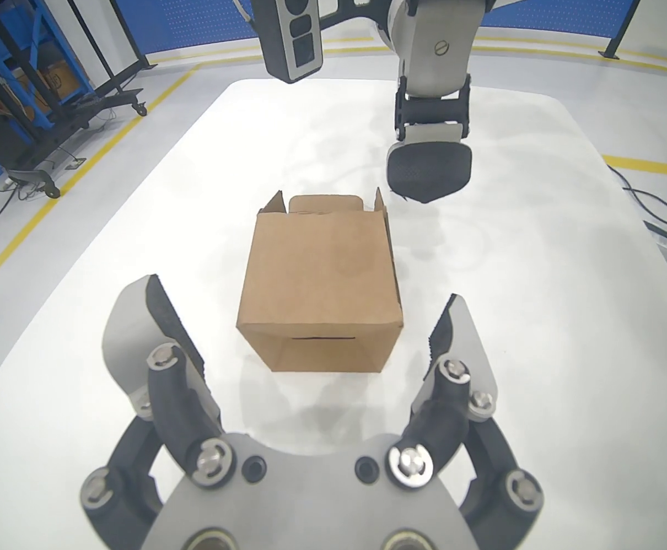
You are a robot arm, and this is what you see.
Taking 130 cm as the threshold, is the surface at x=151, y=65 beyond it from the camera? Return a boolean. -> true
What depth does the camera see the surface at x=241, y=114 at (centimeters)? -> Around 42.6 cm.
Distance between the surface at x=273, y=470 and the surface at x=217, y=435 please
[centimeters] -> It's about 1.9 cm.
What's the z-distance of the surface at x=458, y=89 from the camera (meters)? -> About 0.184 m.
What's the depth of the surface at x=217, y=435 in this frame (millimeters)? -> 63 mm.
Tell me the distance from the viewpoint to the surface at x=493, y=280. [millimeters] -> 238 mm or so.
